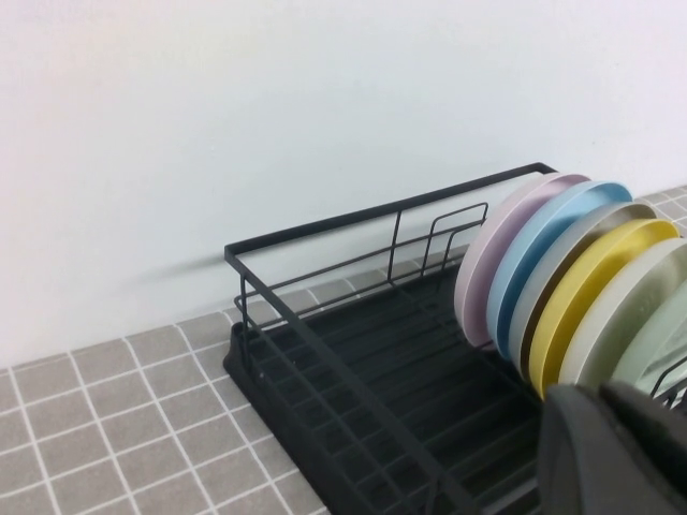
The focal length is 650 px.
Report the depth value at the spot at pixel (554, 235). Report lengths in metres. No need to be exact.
~0.54 m.
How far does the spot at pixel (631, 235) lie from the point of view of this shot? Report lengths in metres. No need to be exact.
~0.50 m.
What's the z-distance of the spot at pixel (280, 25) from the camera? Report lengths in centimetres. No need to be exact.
~50 cm.
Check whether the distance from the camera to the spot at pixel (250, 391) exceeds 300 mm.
Yes.
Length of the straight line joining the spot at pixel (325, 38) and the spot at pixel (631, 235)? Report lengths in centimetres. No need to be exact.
~29 cm.
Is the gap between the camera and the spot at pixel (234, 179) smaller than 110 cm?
Yes.
